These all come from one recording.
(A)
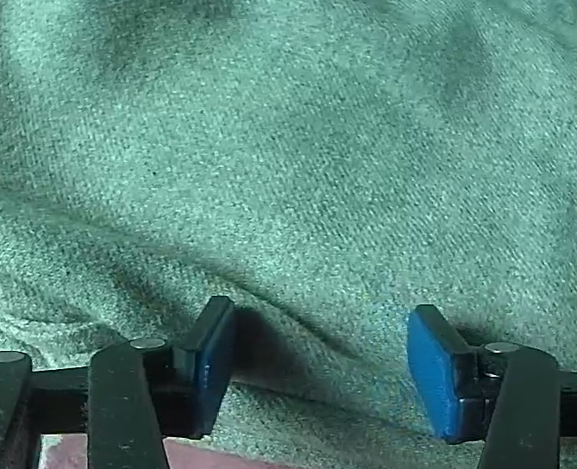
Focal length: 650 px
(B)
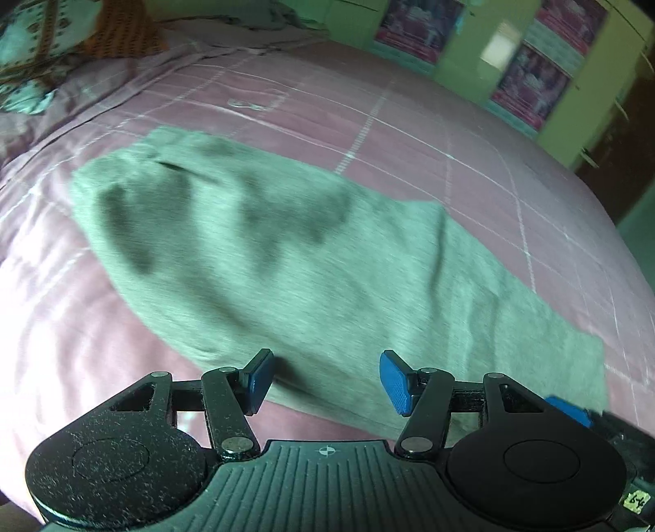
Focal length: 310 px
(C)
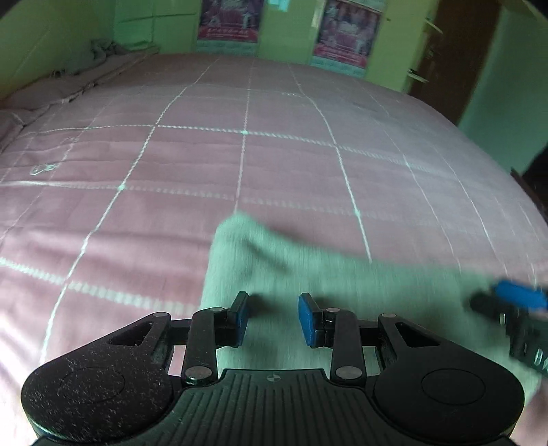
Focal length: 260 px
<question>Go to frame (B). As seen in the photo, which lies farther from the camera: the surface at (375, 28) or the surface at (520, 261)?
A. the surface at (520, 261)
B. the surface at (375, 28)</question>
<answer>B</answer>
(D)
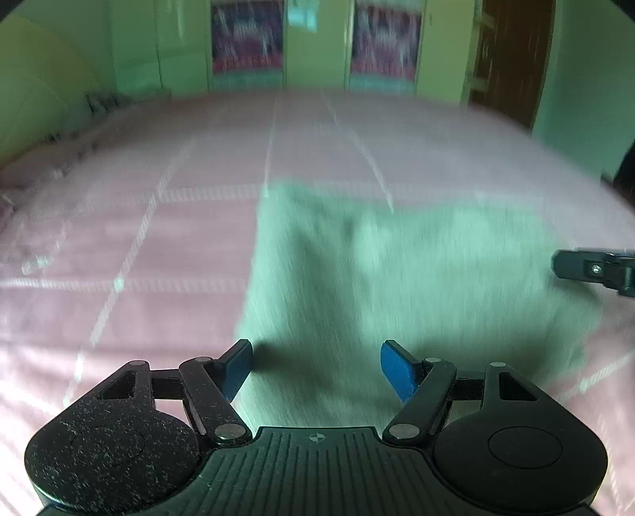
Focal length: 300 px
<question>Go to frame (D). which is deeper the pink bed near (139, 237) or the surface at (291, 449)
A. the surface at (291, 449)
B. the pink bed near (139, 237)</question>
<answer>B</answer>
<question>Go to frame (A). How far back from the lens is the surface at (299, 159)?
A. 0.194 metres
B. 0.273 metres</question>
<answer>A</answer>
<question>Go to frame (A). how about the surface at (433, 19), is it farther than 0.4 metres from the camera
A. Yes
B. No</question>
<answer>B</answer>
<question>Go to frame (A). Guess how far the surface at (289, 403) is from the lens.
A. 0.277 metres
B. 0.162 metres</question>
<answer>B</answer>
